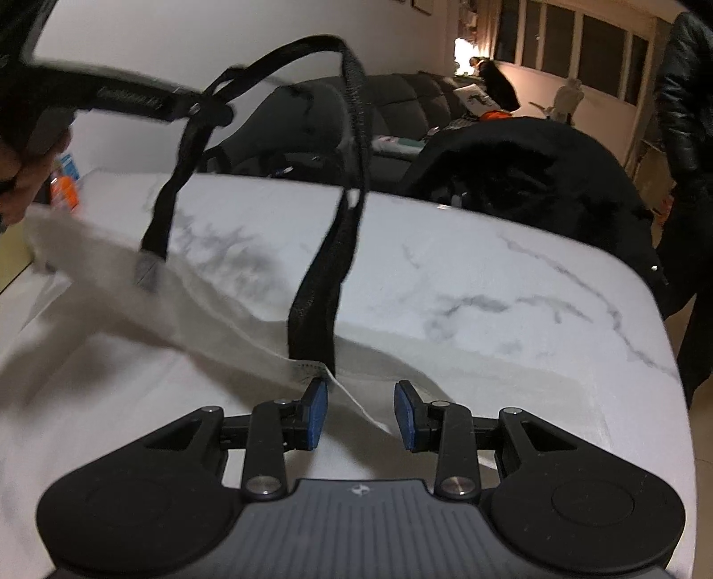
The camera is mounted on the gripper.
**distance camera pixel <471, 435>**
78 mm.

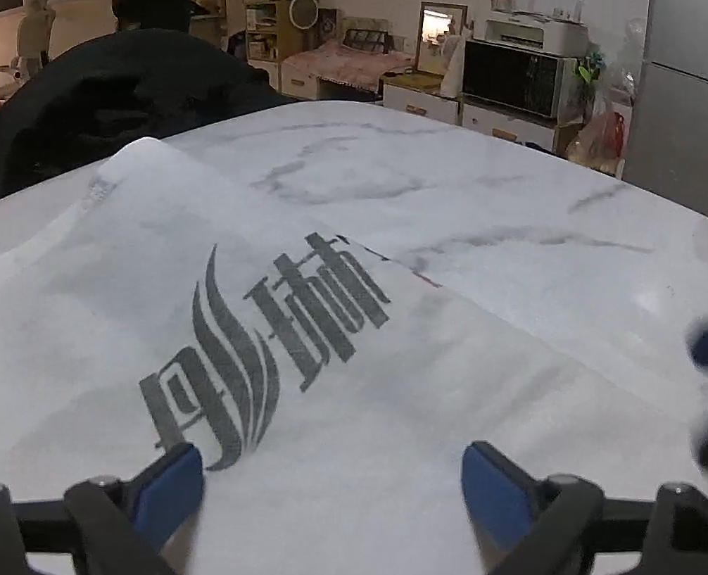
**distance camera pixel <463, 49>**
2074 mm.

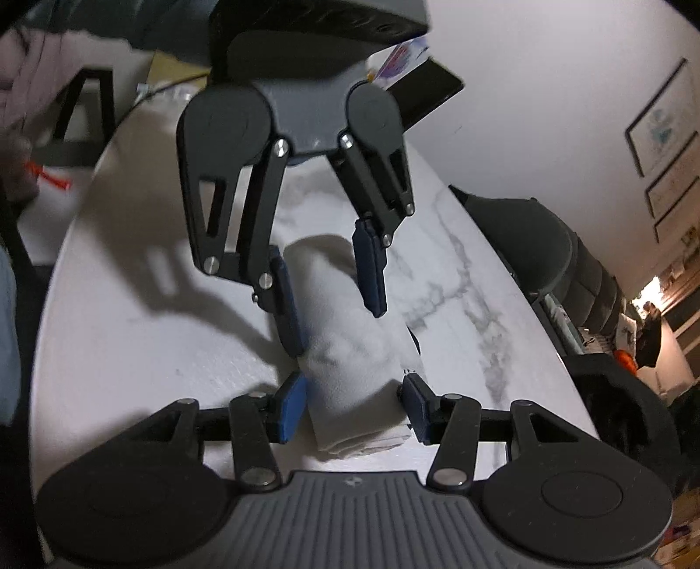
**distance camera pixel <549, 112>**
913 mm.

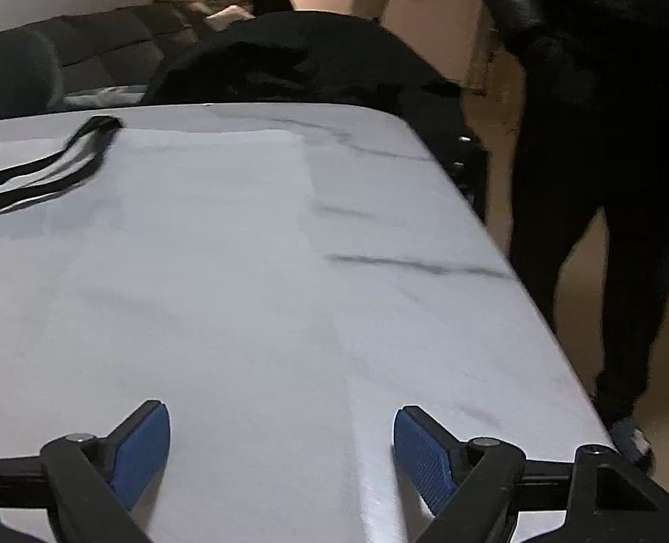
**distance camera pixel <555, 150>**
804 mm.

